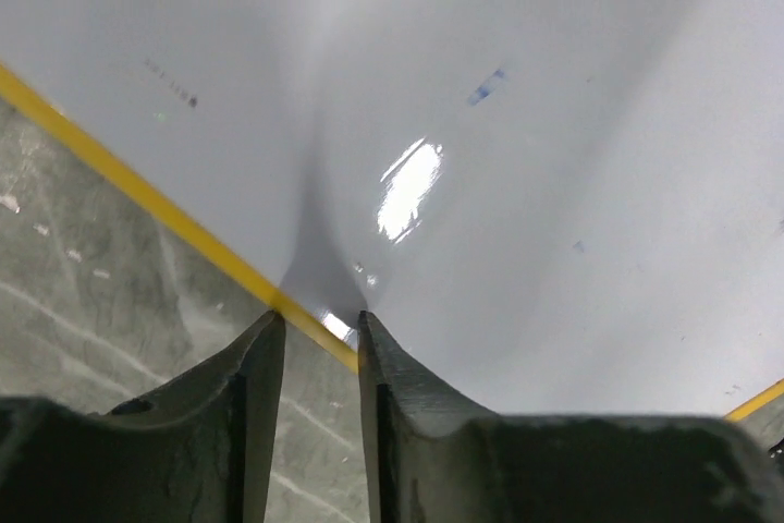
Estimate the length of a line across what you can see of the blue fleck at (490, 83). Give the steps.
Real size ≈ 1.2 cm
Edge pixels: (469, 105), (502, 72)
Size in the image = √((502 − 469)² + (105 − 72)²) = 47 px
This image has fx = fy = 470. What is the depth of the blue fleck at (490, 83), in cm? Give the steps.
Depth = focal length × real size ÷ size in the image = 470 × 1.2 ÷ 47 = 12.0 cm
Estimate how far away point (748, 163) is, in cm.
14.5
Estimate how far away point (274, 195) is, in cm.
13.1
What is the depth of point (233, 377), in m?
0.090
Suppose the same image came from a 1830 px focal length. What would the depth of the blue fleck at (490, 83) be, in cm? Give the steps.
Depth = focal length × real size ÷ size in the image = 1830 × 1.2 ÷ 47 = 46.7 cm
